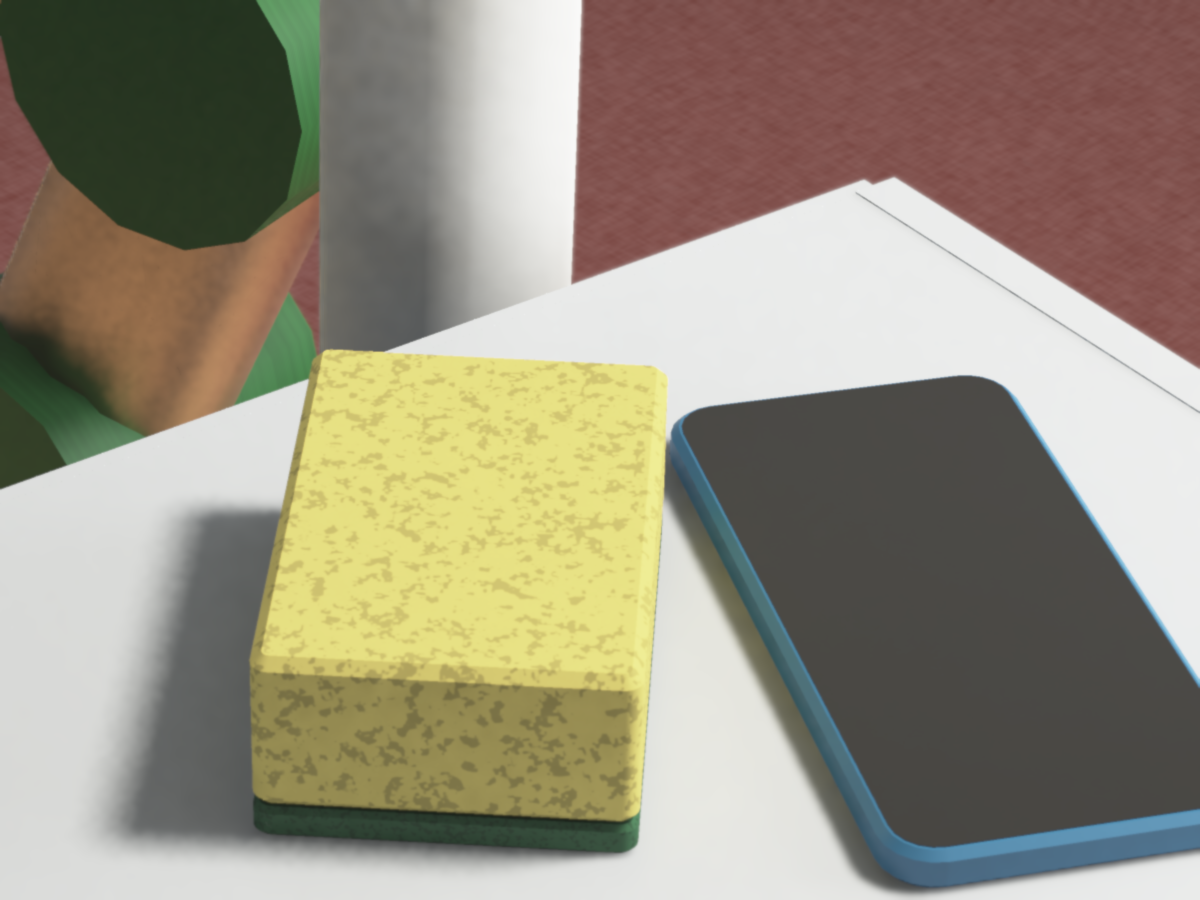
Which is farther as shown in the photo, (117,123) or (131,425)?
(131,425)

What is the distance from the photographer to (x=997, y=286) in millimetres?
881

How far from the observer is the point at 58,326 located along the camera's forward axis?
3.844 feet

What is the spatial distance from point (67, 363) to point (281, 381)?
8.2 cm

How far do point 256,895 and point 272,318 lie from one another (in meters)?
0.492

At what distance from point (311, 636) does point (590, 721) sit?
4.8 cm

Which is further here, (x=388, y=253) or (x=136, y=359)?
(x=136, y=359)

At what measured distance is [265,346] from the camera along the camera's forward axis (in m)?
1.233

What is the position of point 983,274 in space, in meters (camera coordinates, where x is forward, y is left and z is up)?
(0.885, -0.079, 0.036)

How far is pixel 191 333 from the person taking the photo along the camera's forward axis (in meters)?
1.163

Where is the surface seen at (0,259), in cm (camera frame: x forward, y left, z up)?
(317.2, 44.2, 14.0)

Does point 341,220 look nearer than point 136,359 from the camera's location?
Yes

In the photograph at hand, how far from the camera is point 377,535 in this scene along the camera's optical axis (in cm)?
73.4

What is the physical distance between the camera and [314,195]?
3.736 ft

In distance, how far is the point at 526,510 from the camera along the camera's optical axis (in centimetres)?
74.2

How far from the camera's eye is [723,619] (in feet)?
2.557

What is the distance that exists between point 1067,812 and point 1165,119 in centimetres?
272.3
